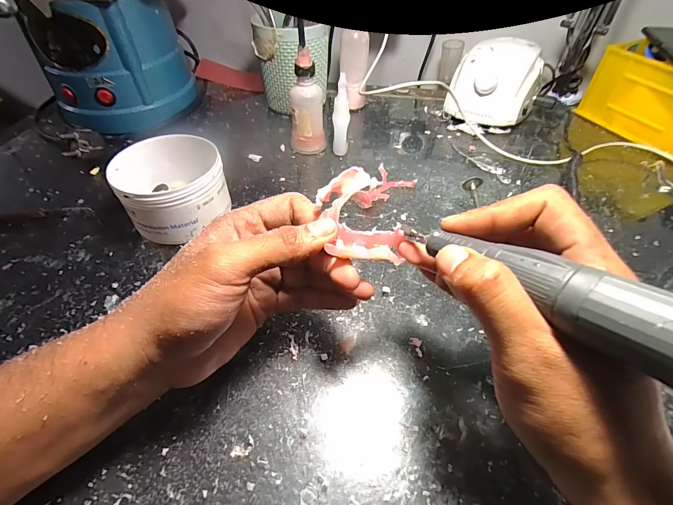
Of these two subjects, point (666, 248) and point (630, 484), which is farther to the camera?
point (666, 248)

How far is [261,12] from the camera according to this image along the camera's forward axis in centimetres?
44.8

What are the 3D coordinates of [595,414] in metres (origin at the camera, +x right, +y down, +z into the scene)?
(0.094, 0.059, 0.127)

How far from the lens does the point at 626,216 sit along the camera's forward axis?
352 mm

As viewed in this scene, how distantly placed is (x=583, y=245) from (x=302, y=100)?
319 mm

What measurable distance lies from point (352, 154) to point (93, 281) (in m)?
0.296

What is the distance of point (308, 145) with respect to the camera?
1.365 ft

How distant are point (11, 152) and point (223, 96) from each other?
0.888 ft

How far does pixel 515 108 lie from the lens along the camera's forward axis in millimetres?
443

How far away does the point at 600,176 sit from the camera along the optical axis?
1.308 ft

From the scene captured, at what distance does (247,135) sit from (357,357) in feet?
1.099

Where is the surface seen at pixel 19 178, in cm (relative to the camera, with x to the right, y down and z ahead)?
(-34.8, -8.1, 38.2)

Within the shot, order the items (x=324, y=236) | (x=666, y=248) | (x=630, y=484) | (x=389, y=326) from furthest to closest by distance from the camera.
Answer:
(x=666, y=248), (x=389, y=326), (x=324, y=236), (x=630, y=484)

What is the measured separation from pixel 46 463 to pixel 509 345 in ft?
0.723

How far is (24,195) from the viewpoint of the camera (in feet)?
1.191

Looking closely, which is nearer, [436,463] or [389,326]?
[436,463]

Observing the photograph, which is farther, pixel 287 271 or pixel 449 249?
pixel 287 271

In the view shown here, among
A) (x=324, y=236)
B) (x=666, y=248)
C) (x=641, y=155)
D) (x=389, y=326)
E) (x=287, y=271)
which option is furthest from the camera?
(x=641, y=155)

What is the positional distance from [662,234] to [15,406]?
0.493 m

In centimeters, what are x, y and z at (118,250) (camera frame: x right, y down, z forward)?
(-19.6, -0.2, 31.4)

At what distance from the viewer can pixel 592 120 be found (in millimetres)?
482

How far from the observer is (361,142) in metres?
0.447

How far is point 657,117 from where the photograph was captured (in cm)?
41.4
